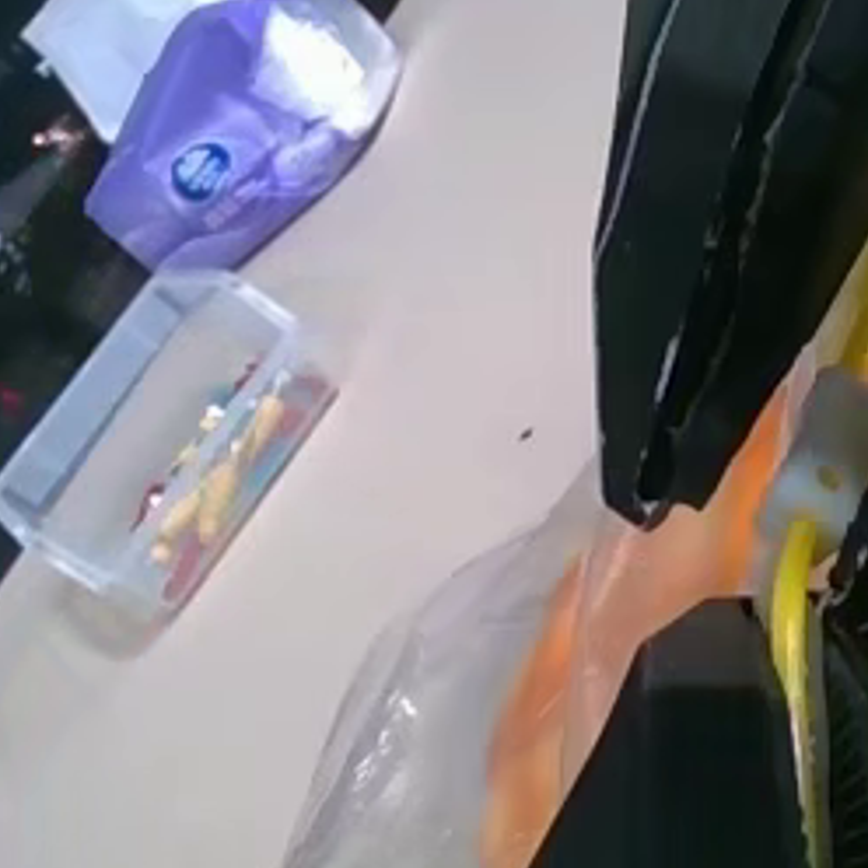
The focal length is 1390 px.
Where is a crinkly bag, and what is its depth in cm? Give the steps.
Position in the image: (264, 99)
Edges: (153, 67), (328, 183)
Span in pixels = √((328 - 153)² + (183 - 67)²) = 210 px
Real span ≈ 8.3 cm
Depth = focal length × real span / span in pixels = 1390 × 8.3 / 210 = 54.9 cm
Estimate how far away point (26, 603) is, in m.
0.506
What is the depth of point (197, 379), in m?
0.470
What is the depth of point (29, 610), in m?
0.497
